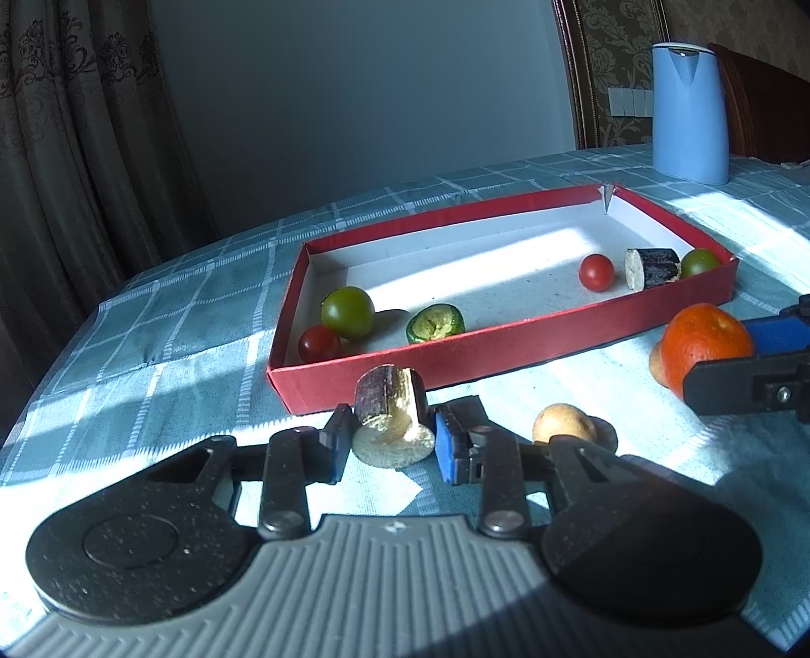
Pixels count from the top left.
Q1. Find the distance between the green tomato located at (347,312) and the red cherry tomato located at (597,273). Measure in cm.
A1. 17.1

Q2. Edge to edge, how wide is the green tomato located at (347,312) (cm)?
A2. 3.5

Q3. How far does the camera sit from the red-walled box located at (504,261) (cm)?
A3. 30.1

